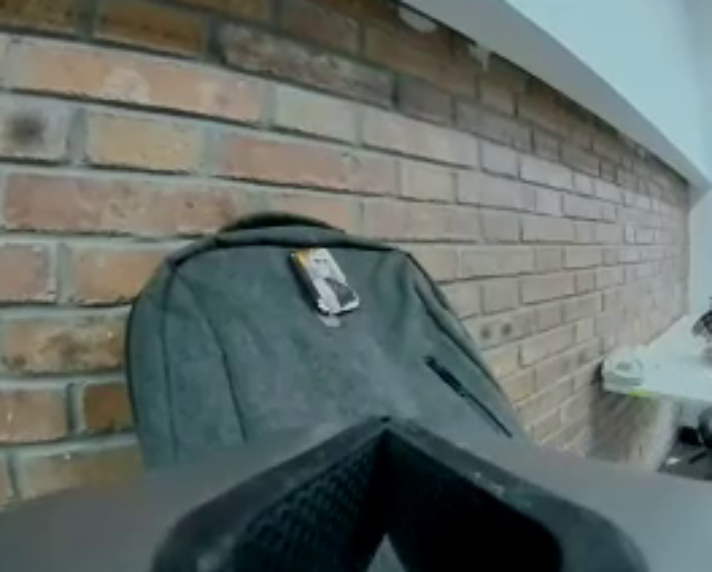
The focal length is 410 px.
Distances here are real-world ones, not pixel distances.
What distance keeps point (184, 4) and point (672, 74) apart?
132.2cm

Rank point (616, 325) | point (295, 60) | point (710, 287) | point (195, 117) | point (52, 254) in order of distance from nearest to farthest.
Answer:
point (52, 254)
point (195, 117)
point (295, 60)
point (616, 325)
point (710, 287)

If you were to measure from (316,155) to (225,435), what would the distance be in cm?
31.2

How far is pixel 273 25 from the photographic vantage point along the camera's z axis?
380mm

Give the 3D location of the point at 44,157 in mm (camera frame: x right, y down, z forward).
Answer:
(-258, -97, 278)

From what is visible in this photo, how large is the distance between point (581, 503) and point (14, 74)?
0.43 m

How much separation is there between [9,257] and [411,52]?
1.715 ft

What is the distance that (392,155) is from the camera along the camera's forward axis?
496mm

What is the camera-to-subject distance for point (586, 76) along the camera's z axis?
0.59 meters

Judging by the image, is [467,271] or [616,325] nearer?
[467,271]

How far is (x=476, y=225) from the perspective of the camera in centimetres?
60.5

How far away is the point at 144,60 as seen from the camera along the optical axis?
12.30 inches

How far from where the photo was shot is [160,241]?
344mm

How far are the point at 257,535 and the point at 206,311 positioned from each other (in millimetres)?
224

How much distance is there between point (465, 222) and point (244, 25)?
405 millimetres

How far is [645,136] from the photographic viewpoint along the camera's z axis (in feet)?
2.94

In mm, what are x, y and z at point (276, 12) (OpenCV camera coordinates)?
(-91, -298, 378)

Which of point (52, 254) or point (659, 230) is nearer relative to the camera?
point (52, 254)

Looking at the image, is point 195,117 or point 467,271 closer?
point 195,117

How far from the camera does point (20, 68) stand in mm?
252

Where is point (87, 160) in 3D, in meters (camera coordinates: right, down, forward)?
(-0.230, -0.100, 0.299)

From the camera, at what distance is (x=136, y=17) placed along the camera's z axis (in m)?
0.30

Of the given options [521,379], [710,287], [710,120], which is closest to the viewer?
[521,379]
